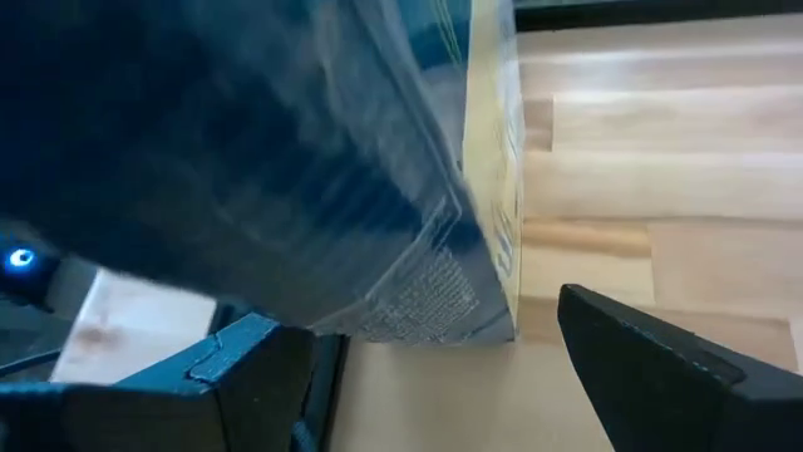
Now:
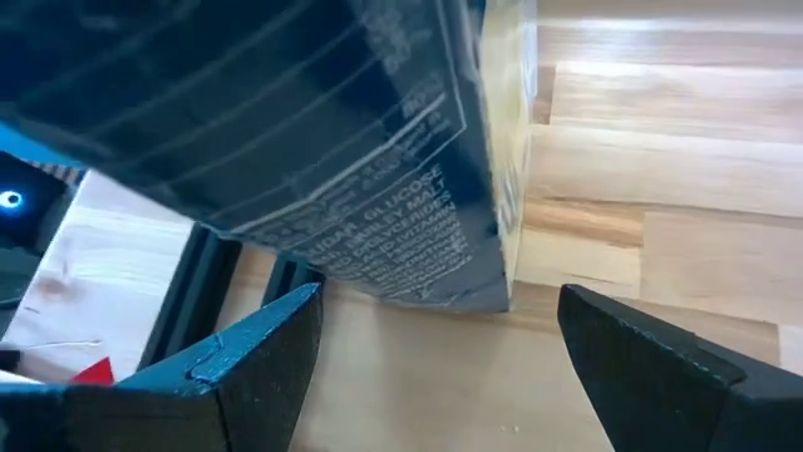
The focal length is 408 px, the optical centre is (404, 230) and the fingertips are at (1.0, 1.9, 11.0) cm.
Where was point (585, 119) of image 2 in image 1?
[583, 144]
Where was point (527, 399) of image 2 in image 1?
[542, 415]
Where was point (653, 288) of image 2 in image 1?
[667, 295]
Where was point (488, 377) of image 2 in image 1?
[501, 398]
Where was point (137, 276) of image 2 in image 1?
[174, 323]
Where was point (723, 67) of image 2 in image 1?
[707, 88]
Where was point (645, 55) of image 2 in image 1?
[631, 83]
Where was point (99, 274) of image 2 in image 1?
[137, 323]
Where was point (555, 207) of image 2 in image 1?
[561, 227]
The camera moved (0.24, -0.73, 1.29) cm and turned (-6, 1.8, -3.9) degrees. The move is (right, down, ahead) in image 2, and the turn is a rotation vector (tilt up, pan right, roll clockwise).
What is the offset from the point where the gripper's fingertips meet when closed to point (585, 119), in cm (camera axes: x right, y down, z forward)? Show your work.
In image 1: (583, 144)
Lens distortion: small
Corrected for the turn = (583, 144) rotated by (6, -1.8, 3.9) degrees = (579, 112)
Parallax in y = 112 - 119 = -7 px, too small to triangulate
Depth by eye ≈ 22.0 cm
Right of the camera = (x - centre x) * depth / focal length = (585 - 404) * 22.0 / 408 = 9.8 cm
Down from the camera = (y - centre y) * depth / focal length = (119 - 230) * 22.0 / 408 = -6.0 cm
Offset = (right, down, depth) - fingertips = (9.8, -6.0, 22.0) - (1.0, 1.9, 11.0) = (8.8, -7.9, 11.0) cm
Would closing now pinch that exact spot? no
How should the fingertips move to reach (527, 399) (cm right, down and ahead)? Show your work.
In image 1: (542, 415)
Lens distortion: small
Corrected for the turn = (542, 415) rotated by (6, -1.8, 3.9) degrees = (512, 372)
Parallax in y = 372 - 399 = -27 px
Pixels from centre = 372 - 230 = 142 px
Depth = (focal length * move down - pixels from centre * move ahead) / parallax = (408 * (-0.73) - 142 * 1.29) / (-27) = (-297.84 - 183.18) / (-27) = -481.02 / (-27) = 17.8 cm
Right of the camera = (x - centre x) * depth / focal length = (527 - 404) * 17.8 / 408 = 5.4 cm
Down from the camera = (y - centre y) * depth / focal length = (399 - 230) * 17.8 / 408 = 7.4 cm
Offset = (right, down, depth) - fingertips = (5.4, 7.4, 17.8) - (1.0, 1.9, 11.0) = (4.4, 5.5, 6.8) cm
Would closing now pinch that exact spot? no
